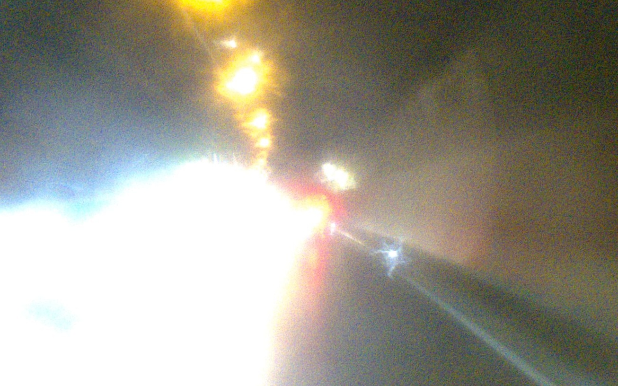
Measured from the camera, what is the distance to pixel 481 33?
47.1 feet

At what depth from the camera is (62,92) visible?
1980 cm

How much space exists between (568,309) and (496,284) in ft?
12.3

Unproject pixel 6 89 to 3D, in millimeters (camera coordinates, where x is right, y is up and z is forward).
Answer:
(-6388, 2088, 16405)

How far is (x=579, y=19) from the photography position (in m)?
10.1

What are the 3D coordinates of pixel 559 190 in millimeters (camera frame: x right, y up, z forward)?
(3838, 38, 11583)

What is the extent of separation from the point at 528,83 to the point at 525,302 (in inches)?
146

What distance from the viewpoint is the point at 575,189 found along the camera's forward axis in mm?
10473

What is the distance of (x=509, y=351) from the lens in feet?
27.1

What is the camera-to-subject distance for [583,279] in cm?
1024

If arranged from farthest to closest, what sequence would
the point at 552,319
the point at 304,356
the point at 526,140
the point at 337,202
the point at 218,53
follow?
the point at 337,202
the point at 218,53
the point at 526,140
the point at 552,319
the point at 304,356

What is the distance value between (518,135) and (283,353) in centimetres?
736

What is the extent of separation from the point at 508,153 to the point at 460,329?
522 centimetres

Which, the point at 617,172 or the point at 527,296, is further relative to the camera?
the point at 527,296

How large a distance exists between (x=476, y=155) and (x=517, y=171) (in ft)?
9.21

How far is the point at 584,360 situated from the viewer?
21.9 feet

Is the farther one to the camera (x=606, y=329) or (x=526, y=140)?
(x=526, y=140)

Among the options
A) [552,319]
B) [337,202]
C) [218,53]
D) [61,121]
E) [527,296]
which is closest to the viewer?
[552,319]

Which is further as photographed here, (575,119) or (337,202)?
(337,202)

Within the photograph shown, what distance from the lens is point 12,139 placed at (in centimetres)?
1753

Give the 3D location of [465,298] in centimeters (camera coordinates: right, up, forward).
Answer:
(237, -151, 1143)

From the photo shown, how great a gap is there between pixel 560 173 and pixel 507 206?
3051mm

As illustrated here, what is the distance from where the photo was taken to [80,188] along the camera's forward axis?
12.4 m
